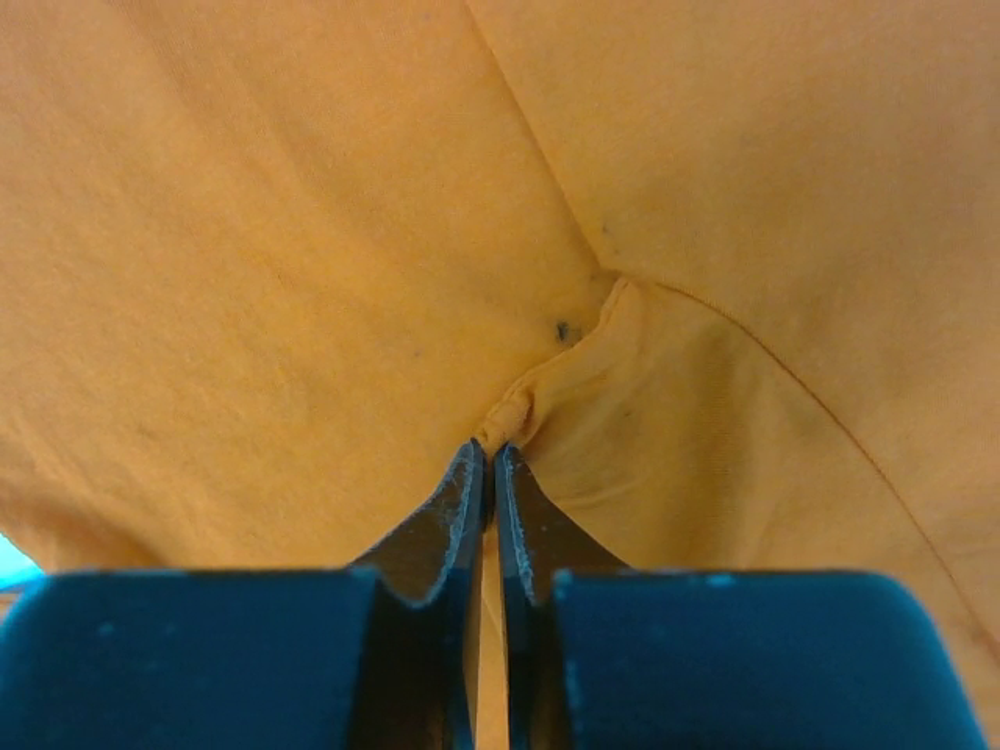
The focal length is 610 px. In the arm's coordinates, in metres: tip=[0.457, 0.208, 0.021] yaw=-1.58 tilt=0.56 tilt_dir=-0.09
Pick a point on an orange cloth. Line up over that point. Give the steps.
Orange cloth: at (672, 246)
Where the gripper would land: (489, 461)
Gap right in the image ≈ 0.043 m
Gap up in the image ≈ 0.050 m
Image right, in the arm's axes = (cos(yaw), sin(yaw)) = (cos(-1.58), sin(-1.58)) = (-0.009, -1.000)
Image up, in the arm's axes = (-sin(yaw), cos(yaw)) = (1.000, -0.009)
Move = gap right · image right + gap up · image up = 0.043 · (-0.009, -1.000) + 0.050 · (1.000, -0.009) = (0.050, -0.043) m
Goal = tip + move = (0.457, 0.208) + (0.050, -0.043) = (0.507, 0.165) m
Distance to move = √(0.050² + (-0.043)²) = 0.066 m
Already lined up (within 0.02 m)? 0.066 ≥ 0.02, so no
